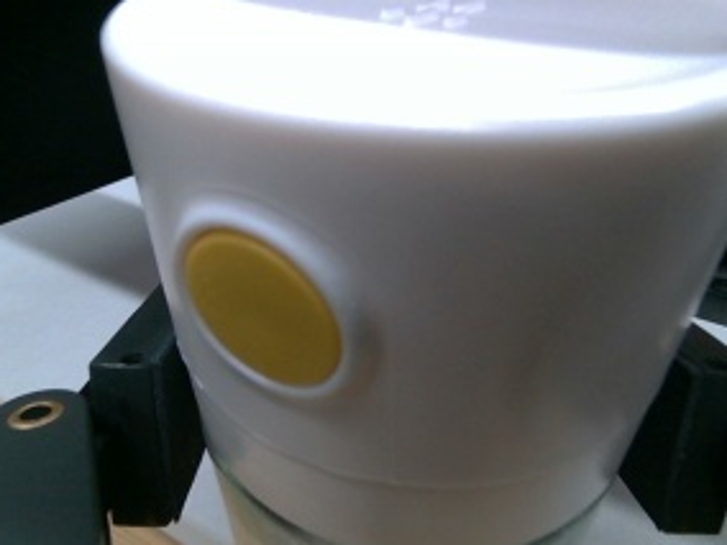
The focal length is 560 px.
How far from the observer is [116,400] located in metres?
0.070

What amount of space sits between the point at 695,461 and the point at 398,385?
0.046 meters

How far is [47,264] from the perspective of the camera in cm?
26.2

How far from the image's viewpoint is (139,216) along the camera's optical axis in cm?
31.2

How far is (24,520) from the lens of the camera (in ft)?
0.163

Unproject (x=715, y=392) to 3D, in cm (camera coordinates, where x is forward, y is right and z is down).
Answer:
(6.9, 4.3, 1.5)

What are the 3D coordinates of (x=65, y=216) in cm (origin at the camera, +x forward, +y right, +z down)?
(30.7, -16.8, -3.2)

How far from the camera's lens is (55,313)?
0.231 meters

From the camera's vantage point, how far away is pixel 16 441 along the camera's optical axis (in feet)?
0.195

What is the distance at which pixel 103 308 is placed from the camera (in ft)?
0.775

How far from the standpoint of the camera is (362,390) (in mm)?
53

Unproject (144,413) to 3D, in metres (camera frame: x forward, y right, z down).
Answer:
(0.070, -0.028, 0.018)

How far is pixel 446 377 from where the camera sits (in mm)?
51

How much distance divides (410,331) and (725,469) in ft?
0.174

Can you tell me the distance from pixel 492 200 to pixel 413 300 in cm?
1.1
